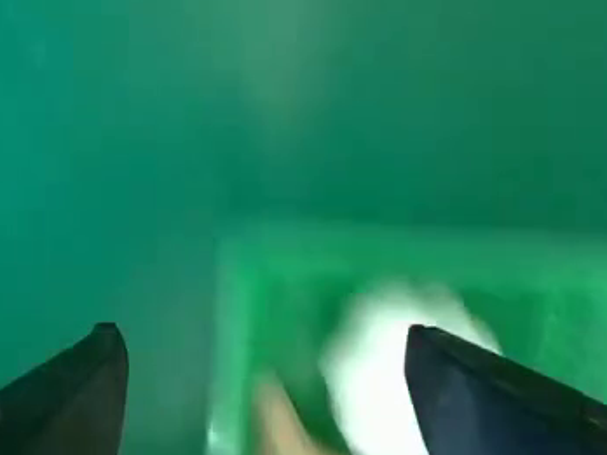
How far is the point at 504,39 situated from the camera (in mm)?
222

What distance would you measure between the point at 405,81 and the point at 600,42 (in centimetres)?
7.4

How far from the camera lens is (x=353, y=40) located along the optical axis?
0.675 feet

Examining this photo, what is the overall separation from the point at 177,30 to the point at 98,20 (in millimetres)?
27

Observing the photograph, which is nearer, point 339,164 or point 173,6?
point 173,6

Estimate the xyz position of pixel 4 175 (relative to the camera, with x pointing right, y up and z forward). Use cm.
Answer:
(-10.8, 1.9, 19.0)

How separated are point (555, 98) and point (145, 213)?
159 millimetres

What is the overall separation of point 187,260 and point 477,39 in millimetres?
134

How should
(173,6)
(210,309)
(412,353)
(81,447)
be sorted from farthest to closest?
1. (210,309)
2. (173,6)
3. (412,353)
4. (81,447)

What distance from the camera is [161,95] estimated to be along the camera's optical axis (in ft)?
0.636

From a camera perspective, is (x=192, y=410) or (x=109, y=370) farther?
(x=192, y=410)

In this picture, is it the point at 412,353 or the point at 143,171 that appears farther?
the point at 143,171

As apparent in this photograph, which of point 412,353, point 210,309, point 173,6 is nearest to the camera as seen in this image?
point 412,353

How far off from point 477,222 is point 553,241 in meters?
0.033

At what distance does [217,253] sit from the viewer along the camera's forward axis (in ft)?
0.697

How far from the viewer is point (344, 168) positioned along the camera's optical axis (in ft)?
0.718

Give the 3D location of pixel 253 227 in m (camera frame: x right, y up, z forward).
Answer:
(-0.020, 0.000, 0.216)

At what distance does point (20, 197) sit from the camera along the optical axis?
0.194 metres

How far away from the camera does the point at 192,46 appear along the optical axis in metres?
0.193

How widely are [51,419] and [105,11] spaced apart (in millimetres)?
159

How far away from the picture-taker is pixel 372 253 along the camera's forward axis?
0.743 ft

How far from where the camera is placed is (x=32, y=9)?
0.594ft

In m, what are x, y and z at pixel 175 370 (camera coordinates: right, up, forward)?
(-0.052, -0.057, 0.220)
